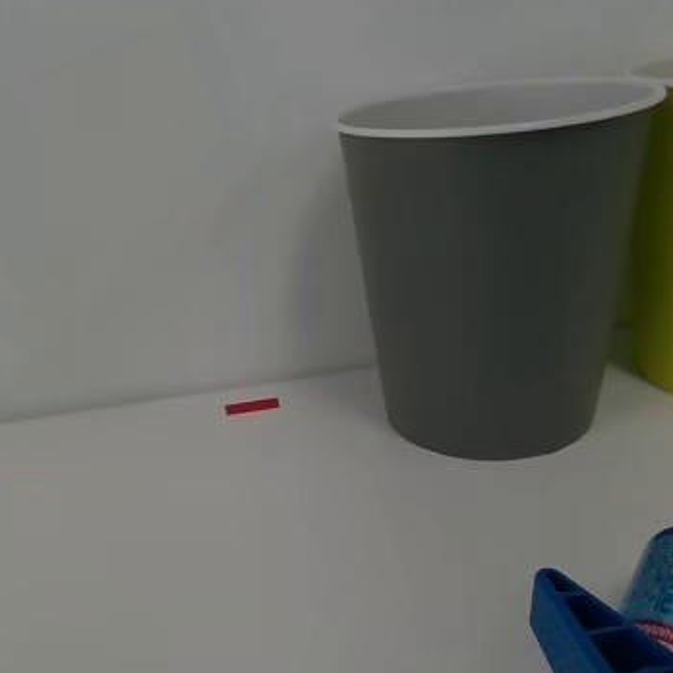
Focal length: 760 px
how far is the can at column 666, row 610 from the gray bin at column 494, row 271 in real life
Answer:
21.6 centimetres
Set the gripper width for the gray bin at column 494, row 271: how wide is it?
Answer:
I'd say 17.3 centimetres.
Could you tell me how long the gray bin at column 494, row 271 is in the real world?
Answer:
Probably 28.2 centimetres.
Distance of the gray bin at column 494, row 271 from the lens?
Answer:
Somewhere near 45.9 centimetres.
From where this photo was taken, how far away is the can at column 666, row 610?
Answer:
I'd estimate 32.4 centimetres.
